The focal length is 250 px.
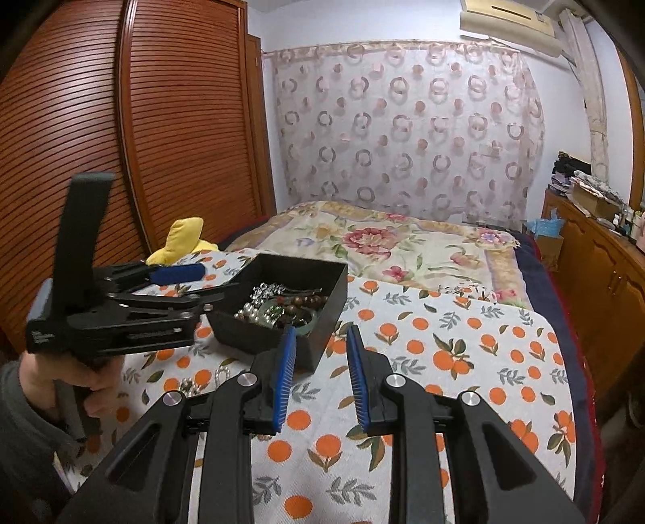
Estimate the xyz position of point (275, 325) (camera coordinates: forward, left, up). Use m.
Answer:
(0.268, 0.050, -0.059)

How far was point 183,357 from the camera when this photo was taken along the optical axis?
0.850 ft

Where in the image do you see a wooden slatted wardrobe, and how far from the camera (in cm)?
[141, 141], 63.0 cm

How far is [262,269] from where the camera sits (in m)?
0.351

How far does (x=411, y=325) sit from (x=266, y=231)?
98.2 cm

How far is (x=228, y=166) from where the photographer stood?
109.5 centimetres

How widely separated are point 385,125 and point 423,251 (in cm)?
127.3

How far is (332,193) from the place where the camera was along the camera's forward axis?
218.1cm

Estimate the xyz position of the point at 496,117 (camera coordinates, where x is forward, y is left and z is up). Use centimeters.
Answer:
(125.9, -134.2, 118.1)

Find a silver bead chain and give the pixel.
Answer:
(195, 388)

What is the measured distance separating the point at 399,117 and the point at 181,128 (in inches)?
62.74

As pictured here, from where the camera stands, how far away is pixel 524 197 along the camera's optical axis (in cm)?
144.1

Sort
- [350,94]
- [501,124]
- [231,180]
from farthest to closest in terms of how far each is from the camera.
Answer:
1. [350,94]
2. [501,124]
3. [231,180]

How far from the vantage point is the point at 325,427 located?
0.188m

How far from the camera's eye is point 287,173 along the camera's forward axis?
88.22 inches

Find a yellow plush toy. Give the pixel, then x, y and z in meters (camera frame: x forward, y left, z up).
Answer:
[182, 238], at (0.608, 0.385, 0.094)

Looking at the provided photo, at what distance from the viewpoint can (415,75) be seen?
4.496 ft

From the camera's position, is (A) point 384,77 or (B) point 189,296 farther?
(A) point 384,77

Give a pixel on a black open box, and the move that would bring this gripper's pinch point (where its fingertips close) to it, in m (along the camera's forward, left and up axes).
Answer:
(323, 323), offset (0.114, -0.001, -0.014)

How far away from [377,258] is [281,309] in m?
0.754

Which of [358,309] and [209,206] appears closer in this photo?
[358,309]
